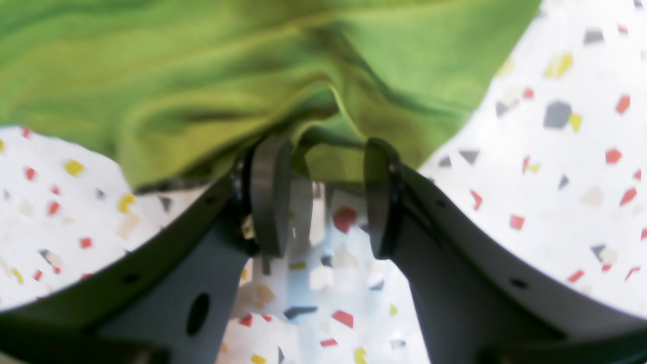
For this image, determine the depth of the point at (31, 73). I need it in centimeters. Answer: About 12.6 centimeters.
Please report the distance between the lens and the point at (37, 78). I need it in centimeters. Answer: About 12.6 centimeters.
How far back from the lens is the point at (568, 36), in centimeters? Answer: About 12.5 centimeters.
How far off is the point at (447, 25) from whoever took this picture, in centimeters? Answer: About 11.2 centimeters.
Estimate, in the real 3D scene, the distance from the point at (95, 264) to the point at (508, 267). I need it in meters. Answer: About 0.207 meters.
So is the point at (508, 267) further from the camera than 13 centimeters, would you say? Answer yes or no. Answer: No.
